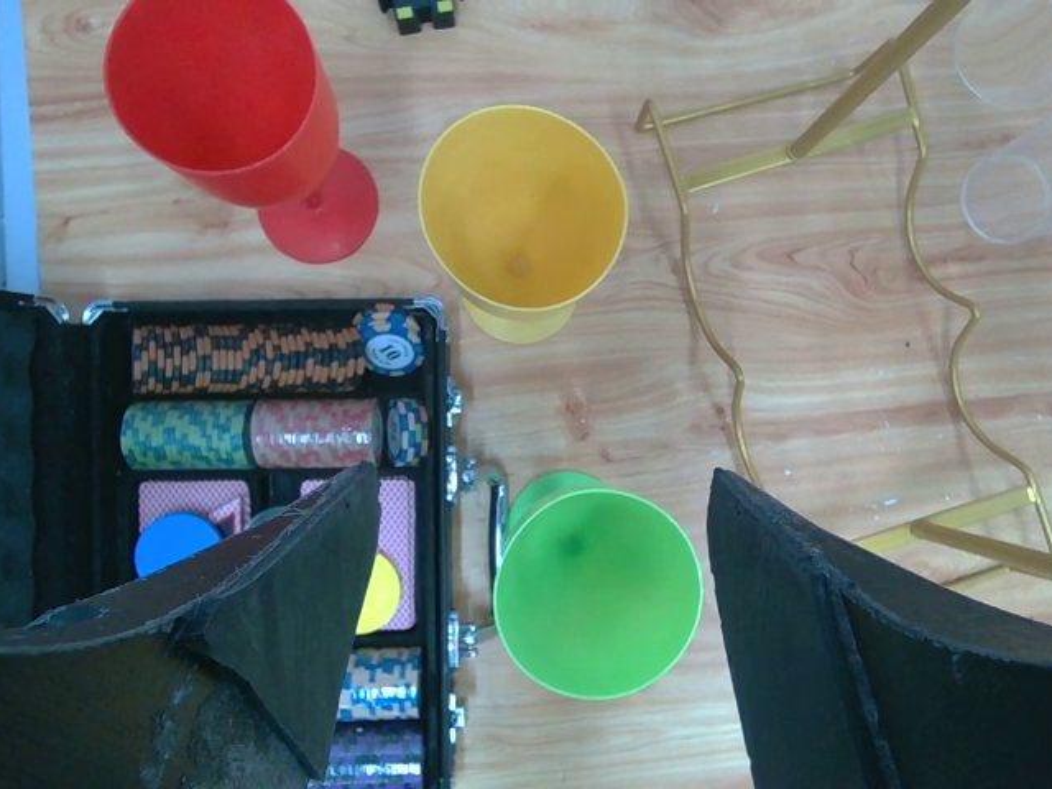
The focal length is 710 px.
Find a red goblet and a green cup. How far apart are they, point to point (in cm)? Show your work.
Red goblet: at (222, 99), depth ≈ 33.2 cm
Green cup: at (599, 576), depth ≈ 35.4 cm
Offset across the image ≈ 29.0 cm
Depth offset = 35.4 - 33.2 = 2.2 cm
Distance = sqrt(offset across the image^2 + depth offset^2) = sqrt(29.0^2 + 2.2^2) = 29.1 cm
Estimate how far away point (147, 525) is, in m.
0.415
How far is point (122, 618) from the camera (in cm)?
7.2
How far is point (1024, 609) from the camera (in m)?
0.457
